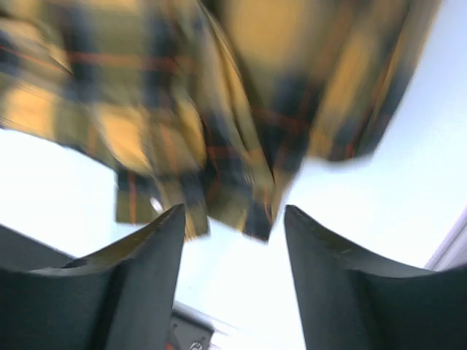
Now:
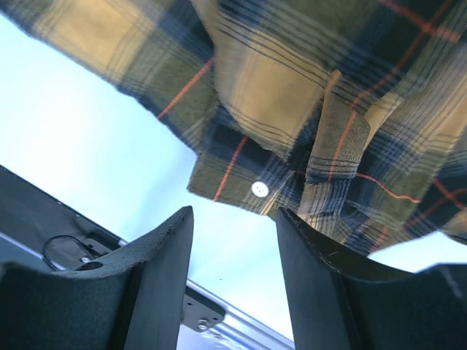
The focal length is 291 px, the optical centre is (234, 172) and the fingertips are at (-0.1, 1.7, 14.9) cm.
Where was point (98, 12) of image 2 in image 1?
[27, 101]
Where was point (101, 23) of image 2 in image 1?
[29, 106]
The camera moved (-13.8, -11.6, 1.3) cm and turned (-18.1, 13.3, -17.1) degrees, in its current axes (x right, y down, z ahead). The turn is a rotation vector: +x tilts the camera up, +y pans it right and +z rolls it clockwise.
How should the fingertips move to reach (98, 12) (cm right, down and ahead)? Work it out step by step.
Match in image 1: (27, 101)
Lens distortion: small
Without the rotation = (27, 101) rotated by (18.1, -13.3, 17.1) degrees = (-97, -149)
Shift in x = -97 - 98 = -195 px
Pixels from centre = -97 - 234 = -331 px
Depth = (focal length · move right - pixels from centre · move ahead) / shift = (291 · (-13.8) - (-331) · 1.3) / (-195) = (-4015.8 - (-430.3)) / (-195) = -3585.5 / (-195) = 18.4 cm
Right of the camera ≈ -8.7 cm
Down from the camera ≈ -10.3 cm
From the fingertips = (right, down, depth) - fingertips = (-8.7, -10.3, 18.4) - (-0.1, 1.7, 14.9) = (-8.6, -12.0, 3.5) cm
Between the fingers? no
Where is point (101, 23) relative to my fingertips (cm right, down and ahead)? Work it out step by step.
Match in image 1: (29, 106)
Lens distortion: small
Without the rotation = (29, 106) rotated by (18.1, -13.3, 17.1) degrees = (-94, -139)
Shift in x = -94 - 101 = -195 px
Pixels from centre = -94 - 234 = -328 px
Depth = (focal length · move right - pixels from centre · move ahead) / shift = (291 · (-13.8) - (-328) · 1.3) / (-195) = (-4015.8 - (-426.4)) / (-195) = -3589.4 / (-195) = 18.4 cm
Right of the camera = (x - centre x) · depth / focal length = (101 - 234) · 18.4 / 291 = -8.4 cm
Down from the camera = (y - centre y) · depth / focal length = (23 - 172) · 18.4 / 291 = -9.4 cm
From the fingertips = (right, down, depth) - fingertips = (-8.4, -9.4, 18.4) - (-0.1, 1.7, 14.9) = (-8.3, -11.1, 3.5) cm
Between the fingers? no
